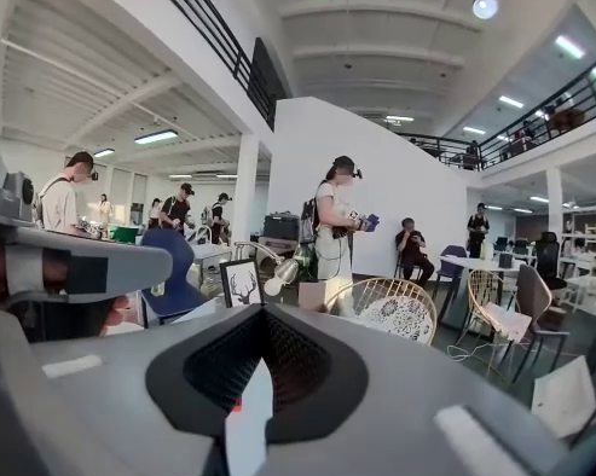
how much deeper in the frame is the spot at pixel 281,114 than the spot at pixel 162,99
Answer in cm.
148 centimeters
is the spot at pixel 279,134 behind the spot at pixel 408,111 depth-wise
No
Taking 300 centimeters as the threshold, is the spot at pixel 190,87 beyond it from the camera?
No
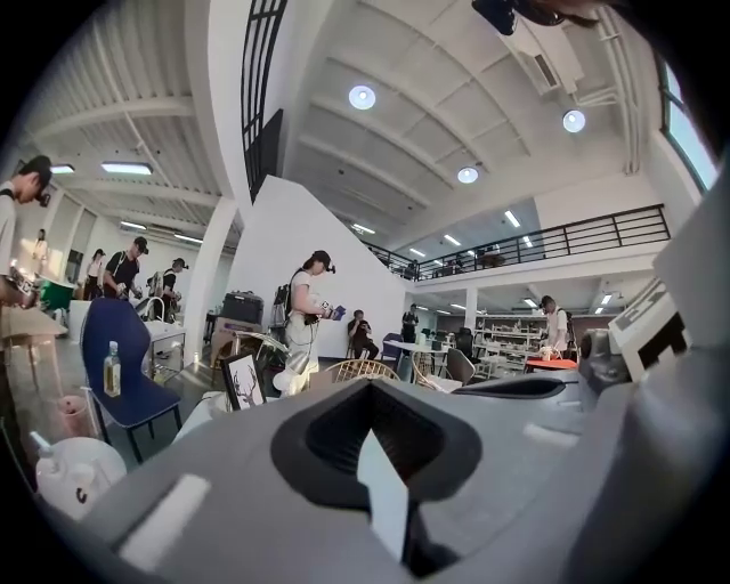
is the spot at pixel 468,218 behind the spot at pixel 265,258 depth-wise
Yes
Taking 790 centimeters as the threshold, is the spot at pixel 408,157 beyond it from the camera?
No
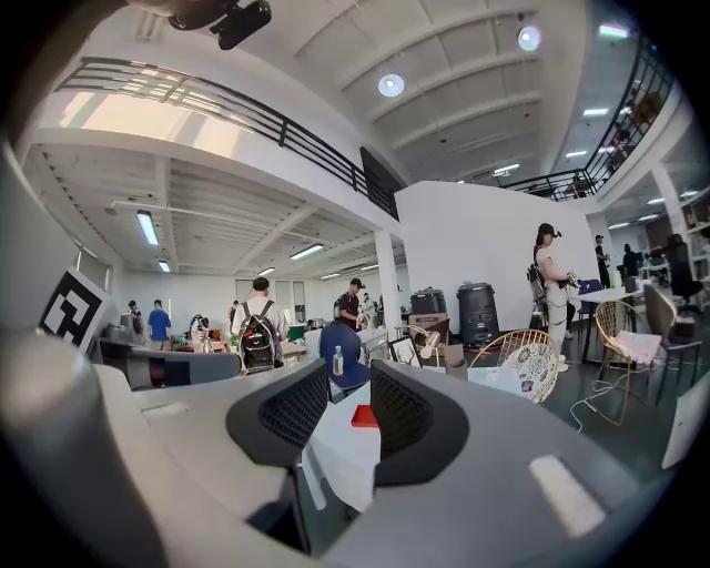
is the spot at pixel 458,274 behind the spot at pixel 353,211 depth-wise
Yes
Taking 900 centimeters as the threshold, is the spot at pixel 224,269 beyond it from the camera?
No
